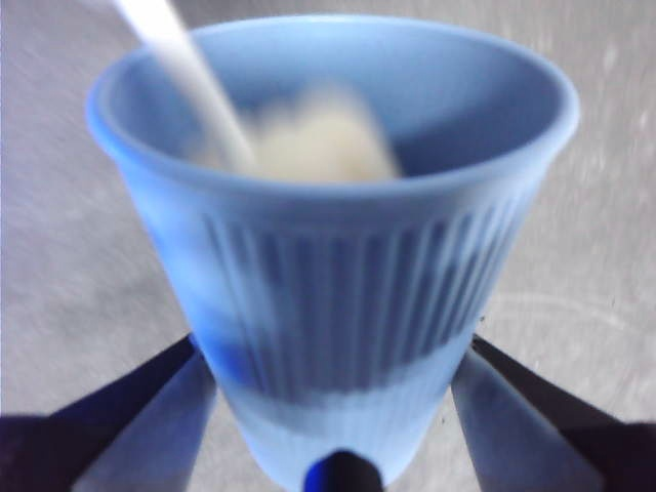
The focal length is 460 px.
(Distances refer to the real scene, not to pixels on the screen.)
How far do you reckon the spot at pixel (210, 306) is from the spot at pixel (619, 180)? Roughly is fine.
Answer:
It comes to 44 cm.
The cup at (339, 267) or the spot at pixel (414, 427): which one is farther away from the camera?
Answer:
The spot at pixel (414, 427), by depth.
Depth comparison between the spot at pixel (460, 242) and the spot at pixel (411, 388): which is farther?
Answer:
The spot at pixel (411, 388).
which one is more distant the spot at pixel (365, 279) or the spot at pixel (544, 219)
Answer:
The spot at pixel (544, 219) is the farther one.
Find the difference in distance from the camera, the spot at pixel (619, 180) versus the spot at pixel (210, 306). Roughly is fine.
Answer:
The spot at pixel (619, 180) is farther by 34 cm.
Determine the distance from the spot at pixel (414, 427) to the cup at (339, 267). Roughly is fine.
Answer:
Around 6 cm, point to point.
How far is the spot at pixel (544, 219) located from the spot at pixel (460, 242)? Roughly is fine.
Answer:
Around 34 cm, point to point.
